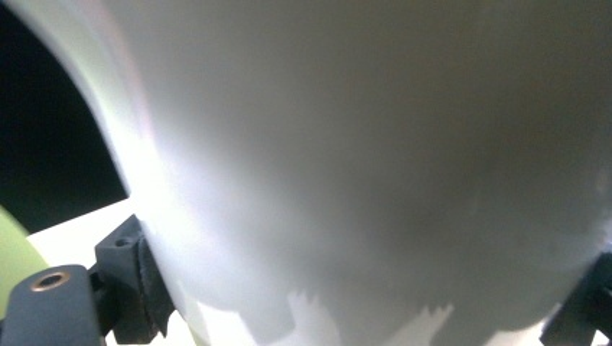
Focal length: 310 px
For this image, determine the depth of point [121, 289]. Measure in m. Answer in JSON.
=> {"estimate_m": 0.066}
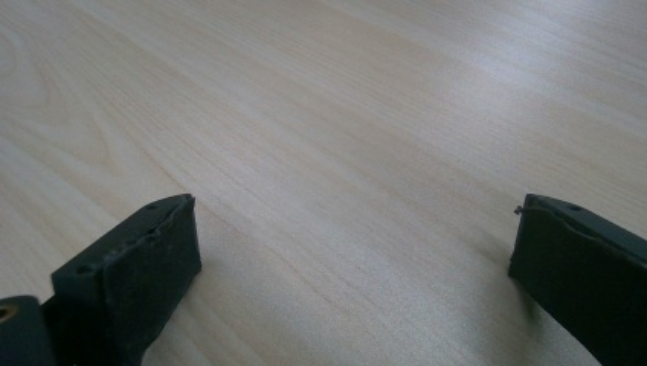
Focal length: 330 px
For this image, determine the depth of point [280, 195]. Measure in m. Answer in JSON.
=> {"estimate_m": 0.111}
